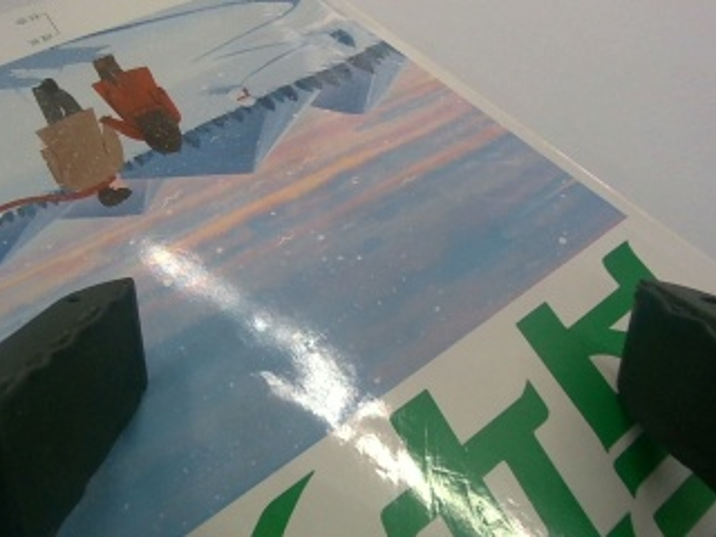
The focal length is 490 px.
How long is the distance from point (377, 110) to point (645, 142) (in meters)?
0.091

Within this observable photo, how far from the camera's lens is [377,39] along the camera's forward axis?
0.163 m

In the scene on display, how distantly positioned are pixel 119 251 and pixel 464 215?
81mm

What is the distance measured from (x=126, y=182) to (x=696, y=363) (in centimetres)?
12.4

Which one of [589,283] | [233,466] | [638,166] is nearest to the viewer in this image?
[233,466]

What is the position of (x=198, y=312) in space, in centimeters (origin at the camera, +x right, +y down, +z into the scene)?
(-3.4, 0.9, 10.1)

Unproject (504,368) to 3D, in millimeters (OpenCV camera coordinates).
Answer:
(29, 20, 97)

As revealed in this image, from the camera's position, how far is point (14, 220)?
0.114 metres

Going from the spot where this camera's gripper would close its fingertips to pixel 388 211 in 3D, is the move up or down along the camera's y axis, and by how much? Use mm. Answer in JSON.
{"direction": "up", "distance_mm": 20}

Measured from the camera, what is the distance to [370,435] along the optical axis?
0.089m

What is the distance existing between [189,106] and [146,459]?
0.098 meters

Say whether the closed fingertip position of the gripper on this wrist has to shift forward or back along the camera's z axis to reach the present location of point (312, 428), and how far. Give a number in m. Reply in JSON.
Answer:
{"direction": "back", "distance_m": 0.024}

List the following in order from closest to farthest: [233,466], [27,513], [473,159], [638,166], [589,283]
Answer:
[27,513], [233,466], [589,283], [473,159], [638,166]

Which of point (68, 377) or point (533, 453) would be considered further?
point (533, 453)

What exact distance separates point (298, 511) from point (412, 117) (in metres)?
0.105

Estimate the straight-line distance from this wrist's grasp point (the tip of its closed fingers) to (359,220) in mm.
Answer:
19

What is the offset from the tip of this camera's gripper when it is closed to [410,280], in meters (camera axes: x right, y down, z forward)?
(0.008, -0.004, -0.005)

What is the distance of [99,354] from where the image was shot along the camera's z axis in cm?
6.8

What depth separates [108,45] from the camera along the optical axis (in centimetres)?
15.5

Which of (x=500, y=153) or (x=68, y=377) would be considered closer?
(x=68, y=377)

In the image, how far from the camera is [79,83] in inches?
5.63

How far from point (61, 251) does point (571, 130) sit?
6.10 inches

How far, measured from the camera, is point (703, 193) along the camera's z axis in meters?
0.149

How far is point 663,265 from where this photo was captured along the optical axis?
0.113m

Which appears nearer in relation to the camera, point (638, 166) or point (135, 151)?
point (135, 151)

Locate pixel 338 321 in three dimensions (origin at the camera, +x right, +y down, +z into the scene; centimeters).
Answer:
(-0.4, 1.1, 10.1)

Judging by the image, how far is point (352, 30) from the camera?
0.166 m
